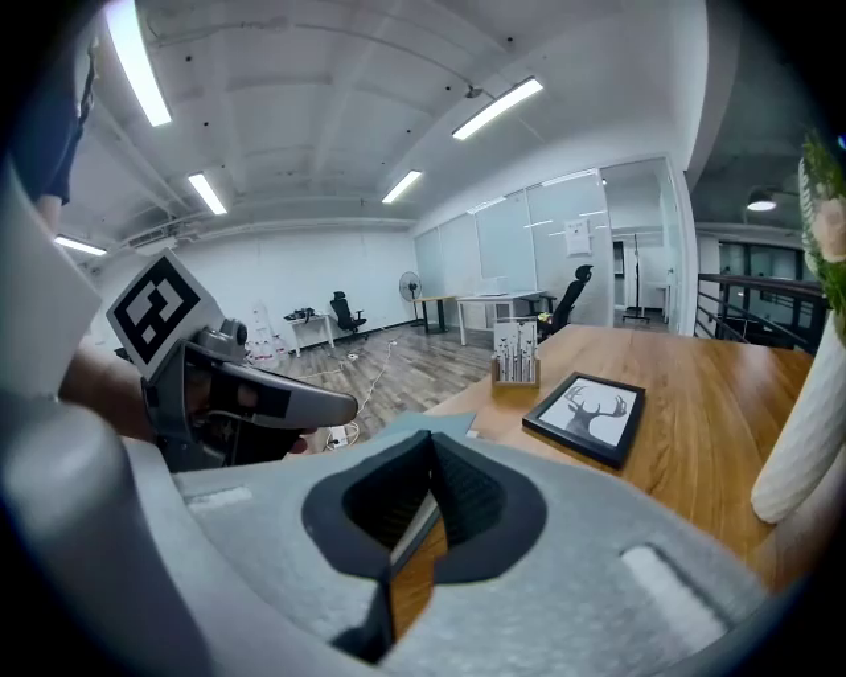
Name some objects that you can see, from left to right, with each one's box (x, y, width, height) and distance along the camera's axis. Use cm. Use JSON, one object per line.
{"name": "black office chair", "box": [330, 291, 36, 44], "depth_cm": 440.9}
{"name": "standing fan", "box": [399, 271, 23, 56], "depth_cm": 530.7}
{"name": "white desk", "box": [456, 290, 89, 55], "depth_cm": 237.3}
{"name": "black office chair", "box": [537, 264, 55, 77], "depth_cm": 206.6}

